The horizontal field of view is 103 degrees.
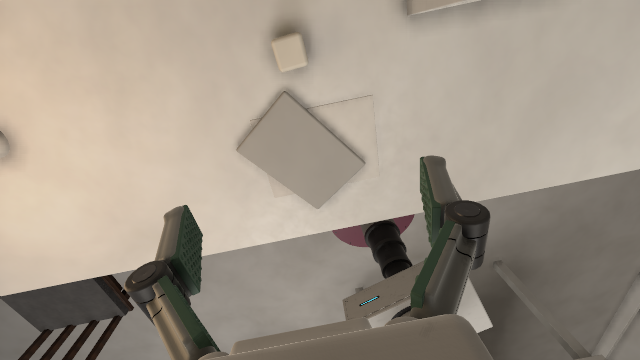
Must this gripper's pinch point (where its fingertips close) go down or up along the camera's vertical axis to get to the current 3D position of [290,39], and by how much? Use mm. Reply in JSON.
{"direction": "up", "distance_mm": 261}

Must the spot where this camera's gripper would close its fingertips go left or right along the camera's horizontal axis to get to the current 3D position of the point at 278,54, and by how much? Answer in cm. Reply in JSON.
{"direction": "left", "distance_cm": 6.7}

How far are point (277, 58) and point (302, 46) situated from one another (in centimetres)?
5.0

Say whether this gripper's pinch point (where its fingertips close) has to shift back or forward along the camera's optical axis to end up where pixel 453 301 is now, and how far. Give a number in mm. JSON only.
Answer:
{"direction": "back", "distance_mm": 79}

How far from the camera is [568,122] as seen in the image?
639 millimetres

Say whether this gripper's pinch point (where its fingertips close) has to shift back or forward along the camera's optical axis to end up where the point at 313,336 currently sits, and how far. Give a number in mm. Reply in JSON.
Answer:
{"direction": "back", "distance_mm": 96}

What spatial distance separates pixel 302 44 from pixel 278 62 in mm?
54

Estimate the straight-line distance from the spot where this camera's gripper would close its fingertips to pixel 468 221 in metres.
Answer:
0.089

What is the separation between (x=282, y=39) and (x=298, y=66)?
0.052 meters

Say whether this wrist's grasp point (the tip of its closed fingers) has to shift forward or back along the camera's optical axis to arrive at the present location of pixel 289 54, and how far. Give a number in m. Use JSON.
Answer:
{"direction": "forward", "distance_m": 0.311}

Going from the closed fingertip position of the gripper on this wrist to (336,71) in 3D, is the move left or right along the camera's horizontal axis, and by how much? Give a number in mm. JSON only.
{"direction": "right", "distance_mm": 43}

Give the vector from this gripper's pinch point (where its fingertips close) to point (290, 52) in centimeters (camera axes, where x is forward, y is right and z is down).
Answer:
(30.9, -4.5, -24.3)

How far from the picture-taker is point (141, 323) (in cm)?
198.6

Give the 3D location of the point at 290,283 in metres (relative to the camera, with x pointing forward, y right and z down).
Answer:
(1.909, -0.219, 0.769)

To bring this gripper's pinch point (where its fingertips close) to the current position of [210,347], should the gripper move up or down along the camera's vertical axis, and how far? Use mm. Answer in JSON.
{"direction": "down", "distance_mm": 42}

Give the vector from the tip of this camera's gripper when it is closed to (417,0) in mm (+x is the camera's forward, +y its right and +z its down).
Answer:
(293, 179, -326)

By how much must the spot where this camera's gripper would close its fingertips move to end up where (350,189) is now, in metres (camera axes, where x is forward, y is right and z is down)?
(0.523, 0.089, 0.015)

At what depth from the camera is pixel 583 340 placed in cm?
262.5

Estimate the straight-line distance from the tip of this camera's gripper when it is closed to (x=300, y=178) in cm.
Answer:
48.1

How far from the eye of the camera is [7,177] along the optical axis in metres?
0.593
